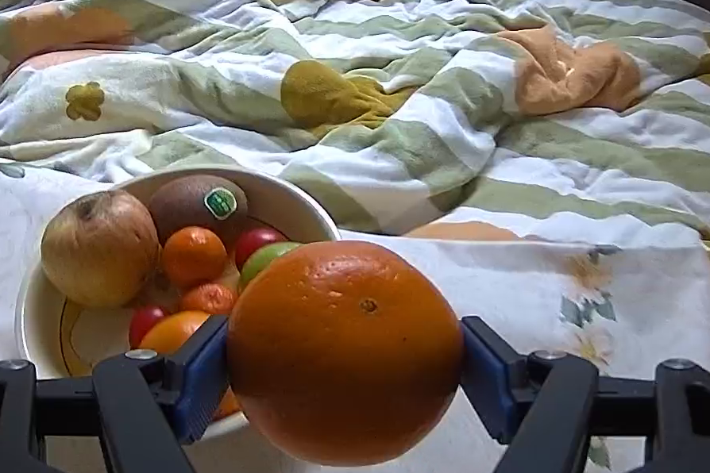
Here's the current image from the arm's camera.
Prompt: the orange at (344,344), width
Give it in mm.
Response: 50 mm.

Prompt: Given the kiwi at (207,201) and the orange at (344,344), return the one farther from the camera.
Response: The kiwi.

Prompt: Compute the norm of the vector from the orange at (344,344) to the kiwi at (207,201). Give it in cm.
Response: 25.0 cm.

